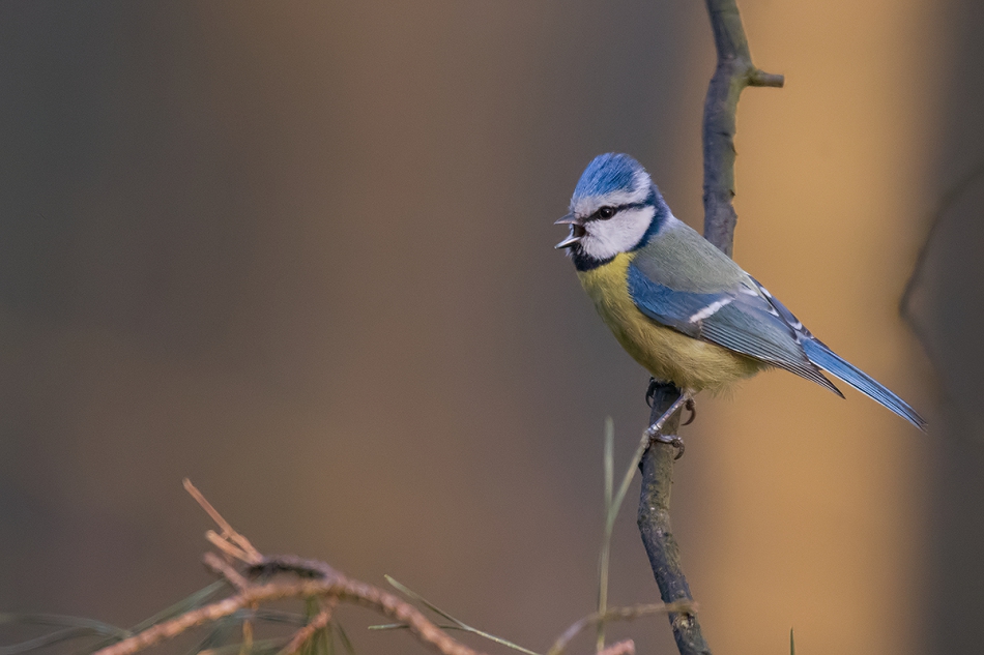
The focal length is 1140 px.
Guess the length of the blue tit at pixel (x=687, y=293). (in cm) Around 11.0 centimeters.
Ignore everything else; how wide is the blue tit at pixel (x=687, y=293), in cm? Around 3.6 centimeters.
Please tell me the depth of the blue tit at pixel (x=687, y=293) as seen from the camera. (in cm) Around 30.0 centimeters.
